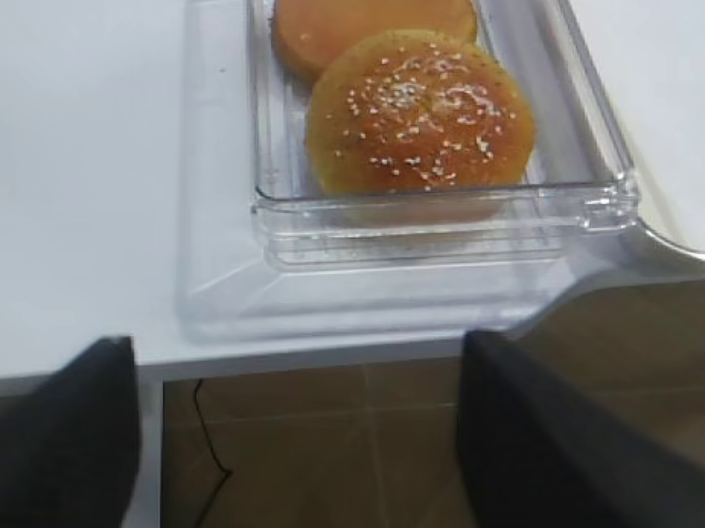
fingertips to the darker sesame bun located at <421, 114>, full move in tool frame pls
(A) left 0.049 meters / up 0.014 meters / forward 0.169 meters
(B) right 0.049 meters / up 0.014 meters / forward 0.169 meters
(B) right 0.049 meters / up 0.014 meters / forward 0.169 meters

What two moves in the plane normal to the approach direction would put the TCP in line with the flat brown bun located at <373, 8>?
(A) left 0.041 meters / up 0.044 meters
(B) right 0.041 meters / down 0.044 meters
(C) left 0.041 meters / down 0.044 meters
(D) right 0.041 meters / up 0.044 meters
(D) right 0.041 meters / up 0.044 meters

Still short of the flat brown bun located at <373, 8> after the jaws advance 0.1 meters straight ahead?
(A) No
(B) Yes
(B) Yes

